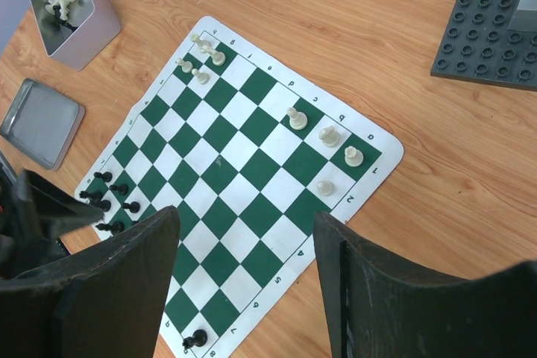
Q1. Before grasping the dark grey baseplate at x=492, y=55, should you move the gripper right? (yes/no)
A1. yes

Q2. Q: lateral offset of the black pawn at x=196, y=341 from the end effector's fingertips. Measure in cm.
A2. left: 6.1 centimetres

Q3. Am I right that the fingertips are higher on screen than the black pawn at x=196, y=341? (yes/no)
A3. yes

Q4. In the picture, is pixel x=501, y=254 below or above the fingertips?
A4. below

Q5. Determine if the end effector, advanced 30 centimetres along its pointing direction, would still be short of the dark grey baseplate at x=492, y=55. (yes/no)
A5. no

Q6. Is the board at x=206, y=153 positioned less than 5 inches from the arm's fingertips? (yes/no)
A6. no

